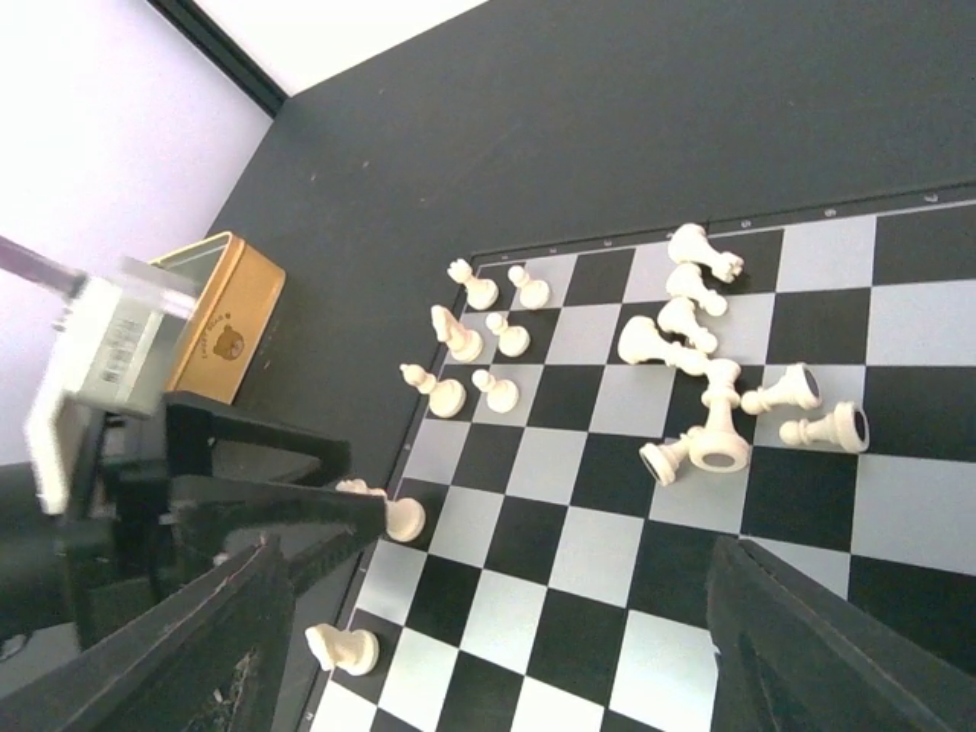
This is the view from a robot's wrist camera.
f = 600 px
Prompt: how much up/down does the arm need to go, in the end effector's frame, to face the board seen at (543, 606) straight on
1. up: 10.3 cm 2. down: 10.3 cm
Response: 2

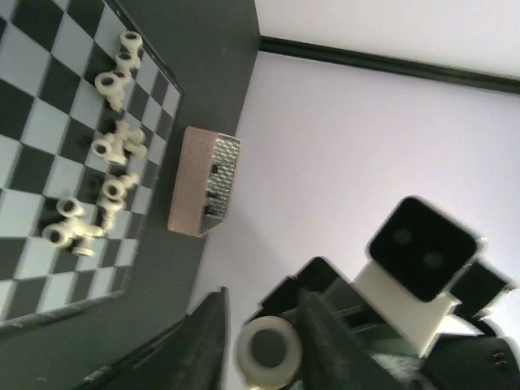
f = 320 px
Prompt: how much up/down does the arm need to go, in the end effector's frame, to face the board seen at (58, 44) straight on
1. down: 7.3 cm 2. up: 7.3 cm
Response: 2

